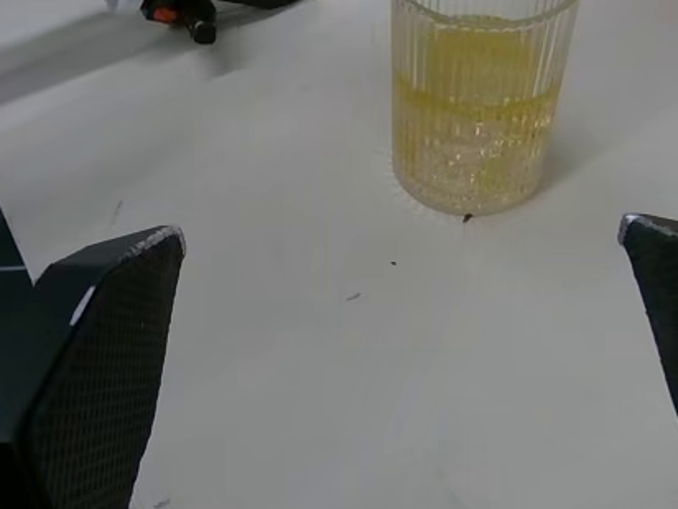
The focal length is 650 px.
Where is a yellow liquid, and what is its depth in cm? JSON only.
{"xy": [471, 112], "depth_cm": 24.8}
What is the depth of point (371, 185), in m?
0.285
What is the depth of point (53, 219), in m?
0.286
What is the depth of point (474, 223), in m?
0.265
